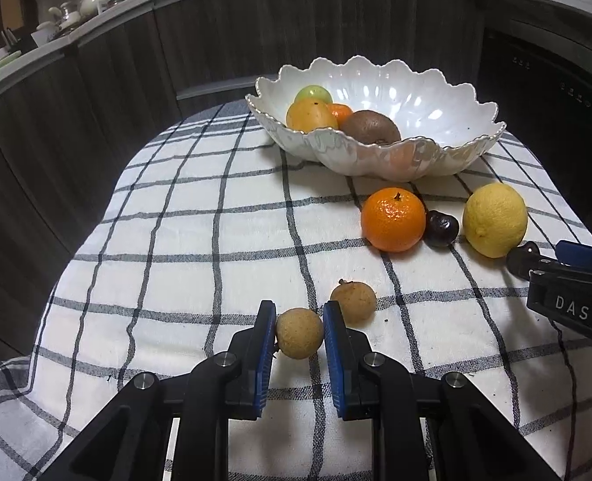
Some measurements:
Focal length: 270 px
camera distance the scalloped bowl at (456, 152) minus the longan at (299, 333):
0.068 m
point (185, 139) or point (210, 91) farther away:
point (210, 91)
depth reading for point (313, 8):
0.548 m
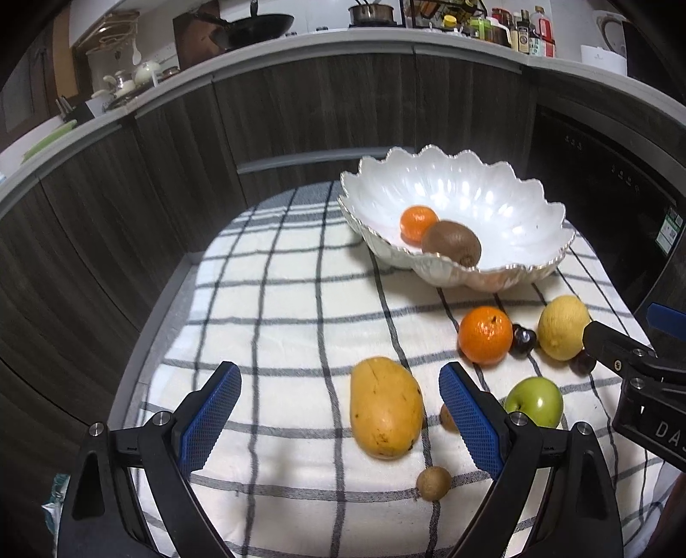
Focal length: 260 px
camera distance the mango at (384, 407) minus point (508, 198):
-0.163 m
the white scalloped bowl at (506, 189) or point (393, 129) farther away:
point (393, 129)
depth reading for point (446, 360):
0.201 m
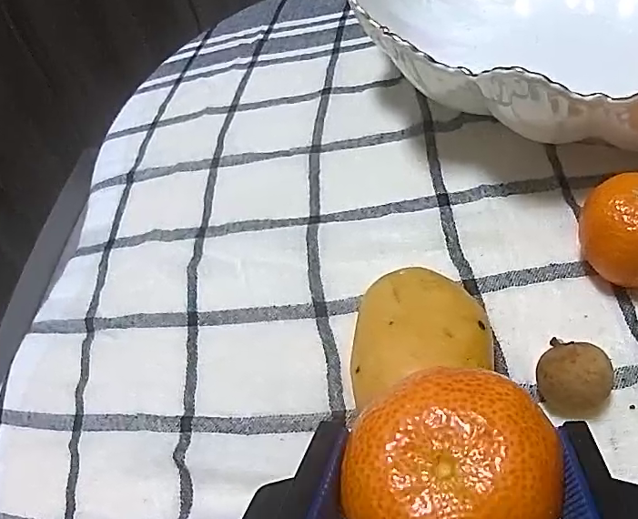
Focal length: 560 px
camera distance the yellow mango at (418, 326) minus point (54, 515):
-0.027 m
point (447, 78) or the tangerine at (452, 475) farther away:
point (447, 78)
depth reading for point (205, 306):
0.256 m
